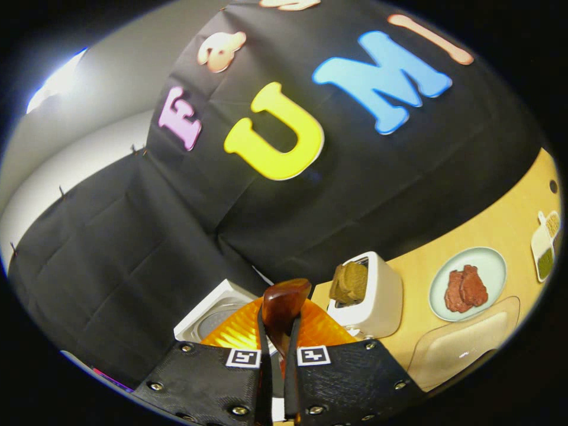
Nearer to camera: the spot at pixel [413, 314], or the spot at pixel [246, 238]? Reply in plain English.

Of the spot at pixel [246, 238] and the spot at pixel [413, 314], the one nearer the lens is the spot at pixel [413, 314].

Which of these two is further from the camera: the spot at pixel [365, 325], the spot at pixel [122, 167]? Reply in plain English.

Between the spot at pixel [365, 325] and the spot at pixel [122, 167], the more distant from the lens is the spot at pixel [122, 167].

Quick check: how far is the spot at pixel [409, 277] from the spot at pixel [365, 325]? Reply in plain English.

Going straight from the spot at pixel [409, 277] to the spot at pixel [365, 325] covers 252 mm.

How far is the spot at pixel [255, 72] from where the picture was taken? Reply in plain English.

From the viewpoint of this photo, the spot at pixel [255, 72] is 420 mm away.

